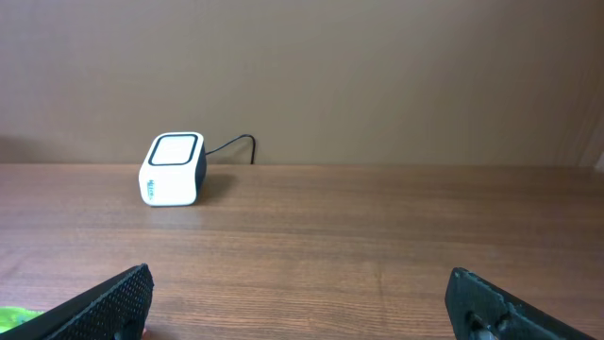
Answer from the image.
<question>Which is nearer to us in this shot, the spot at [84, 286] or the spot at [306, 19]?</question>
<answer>spot at [84, 286]</answer>
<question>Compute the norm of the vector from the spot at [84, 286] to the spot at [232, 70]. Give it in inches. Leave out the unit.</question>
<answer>16</answer>
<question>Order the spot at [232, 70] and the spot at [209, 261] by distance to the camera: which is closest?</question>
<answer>spot at [209, 261]</answer>
